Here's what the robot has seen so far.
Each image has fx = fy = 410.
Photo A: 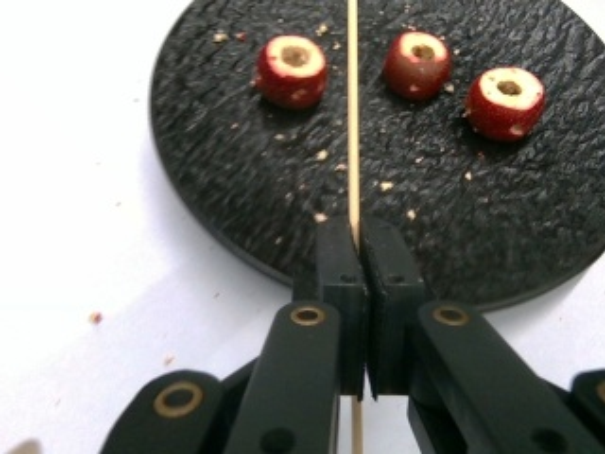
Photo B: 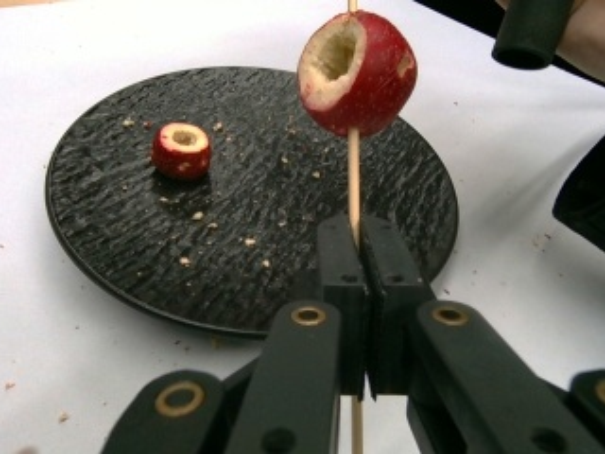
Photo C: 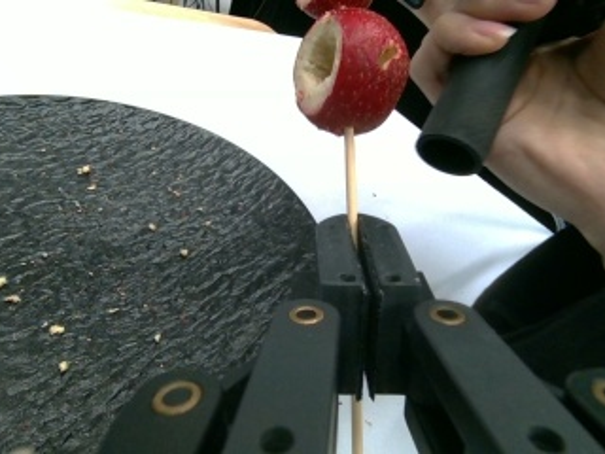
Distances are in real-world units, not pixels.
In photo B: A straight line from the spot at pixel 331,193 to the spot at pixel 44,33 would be 276 mm long.
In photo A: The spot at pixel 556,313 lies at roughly 155 mm from the camera.
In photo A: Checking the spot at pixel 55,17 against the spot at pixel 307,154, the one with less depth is the spot at pixel 307,154.
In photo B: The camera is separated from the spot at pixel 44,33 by 326 mm.
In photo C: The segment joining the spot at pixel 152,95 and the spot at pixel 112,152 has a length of 105 mm.
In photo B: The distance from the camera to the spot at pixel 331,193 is 230 mm.
